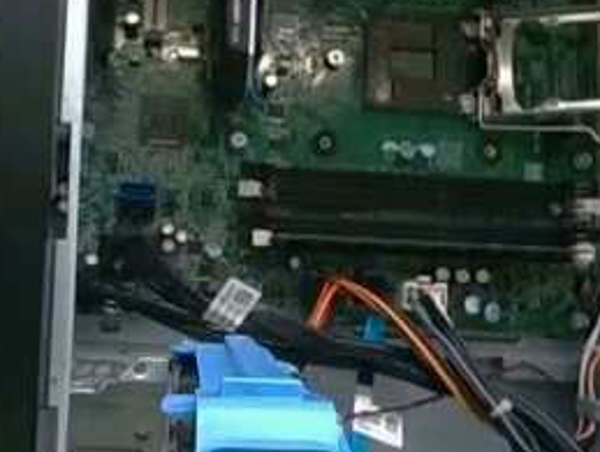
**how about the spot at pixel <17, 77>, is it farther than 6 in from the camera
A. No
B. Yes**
B. Yes

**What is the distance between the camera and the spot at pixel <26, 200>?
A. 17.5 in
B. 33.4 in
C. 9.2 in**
C. 9.2 in

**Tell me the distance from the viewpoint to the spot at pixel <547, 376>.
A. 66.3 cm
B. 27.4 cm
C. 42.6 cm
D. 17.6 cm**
C. 42.6 cm

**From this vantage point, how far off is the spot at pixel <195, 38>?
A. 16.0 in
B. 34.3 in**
A. 16.0 in

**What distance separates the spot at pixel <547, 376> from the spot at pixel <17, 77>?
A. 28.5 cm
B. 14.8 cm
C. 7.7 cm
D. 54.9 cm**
A. 28.5 cm

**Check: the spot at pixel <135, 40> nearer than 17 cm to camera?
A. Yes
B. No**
B. No

